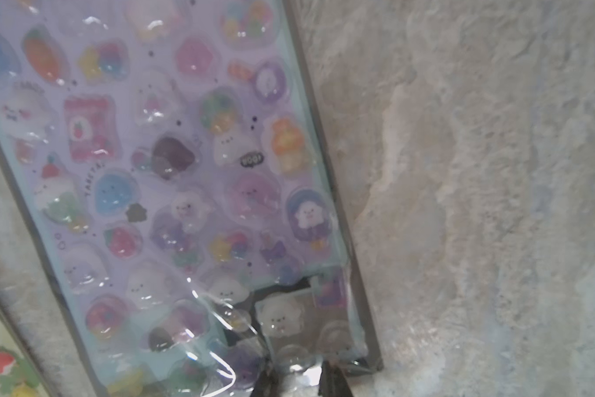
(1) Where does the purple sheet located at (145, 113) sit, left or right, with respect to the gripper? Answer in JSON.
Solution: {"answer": "left"}
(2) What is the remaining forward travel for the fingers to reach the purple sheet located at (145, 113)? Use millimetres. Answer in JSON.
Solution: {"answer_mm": 24}
